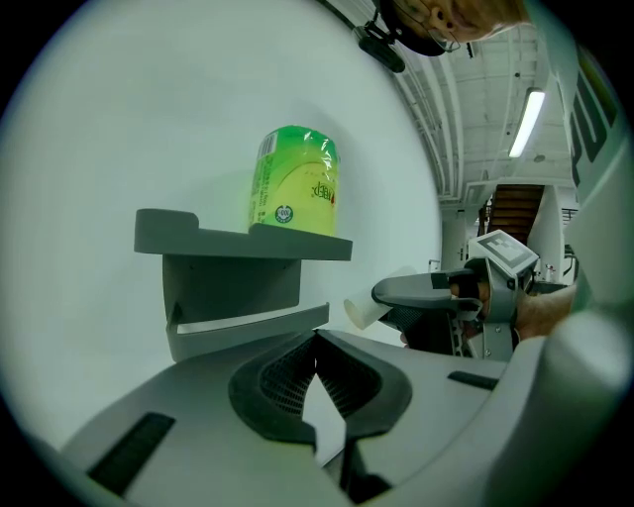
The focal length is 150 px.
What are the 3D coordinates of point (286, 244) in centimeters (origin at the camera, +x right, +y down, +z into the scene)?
(-1.8, -0.6, 9.4)

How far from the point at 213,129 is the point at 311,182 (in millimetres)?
143

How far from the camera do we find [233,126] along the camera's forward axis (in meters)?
0.135

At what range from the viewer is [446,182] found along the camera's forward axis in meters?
2.133

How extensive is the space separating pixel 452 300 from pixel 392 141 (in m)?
0.689

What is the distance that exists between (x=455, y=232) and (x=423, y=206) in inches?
128.11

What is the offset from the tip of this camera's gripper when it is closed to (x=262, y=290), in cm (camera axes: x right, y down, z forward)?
(-7.4, -0.8, 6.6)

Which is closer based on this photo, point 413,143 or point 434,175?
point 413,143

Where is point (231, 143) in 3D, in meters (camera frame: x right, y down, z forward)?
(-0.099, -0.130, 0.138)

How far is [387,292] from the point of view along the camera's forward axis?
136 mm

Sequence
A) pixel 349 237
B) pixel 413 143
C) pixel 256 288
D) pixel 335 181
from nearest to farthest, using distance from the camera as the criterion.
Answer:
1. pixel 335 181
2. pixel 256 288
3. pixel 349 237
4. pixel 413 143

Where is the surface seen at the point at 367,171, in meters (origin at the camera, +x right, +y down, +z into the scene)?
(0.130, -0.209, 0.342)

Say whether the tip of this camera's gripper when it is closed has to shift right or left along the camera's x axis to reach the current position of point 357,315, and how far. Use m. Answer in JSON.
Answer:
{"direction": "right", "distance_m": 0.037}

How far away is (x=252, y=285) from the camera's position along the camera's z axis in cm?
16.7

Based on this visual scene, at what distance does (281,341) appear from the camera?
0.083 m

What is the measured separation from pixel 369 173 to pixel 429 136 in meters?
1.919

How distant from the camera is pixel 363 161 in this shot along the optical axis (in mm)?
329

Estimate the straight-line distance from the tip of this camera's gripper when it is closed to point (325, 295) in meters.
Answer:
0.148

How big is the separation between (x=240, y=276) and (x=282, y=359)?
117 mm

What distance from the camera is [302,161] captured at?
10.8 centimetres

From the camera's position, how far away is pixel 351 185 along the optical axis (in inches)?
11.63

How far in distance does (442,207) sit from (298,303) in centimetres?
428.2

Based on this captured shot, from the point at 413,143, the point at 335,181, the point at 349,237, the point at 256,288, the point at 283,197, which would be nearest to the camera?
the point at 283,197

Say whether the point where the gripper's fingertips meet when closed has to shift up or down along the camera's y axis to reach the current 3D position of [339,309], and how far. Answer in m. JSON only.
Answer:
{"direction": "down", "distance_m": 0.058}

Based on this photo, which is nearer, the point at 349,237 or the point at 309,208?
the point at 309,208

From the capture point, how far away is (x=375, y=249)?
381mm

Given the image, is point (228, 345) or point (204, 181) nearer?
point (228, 345)
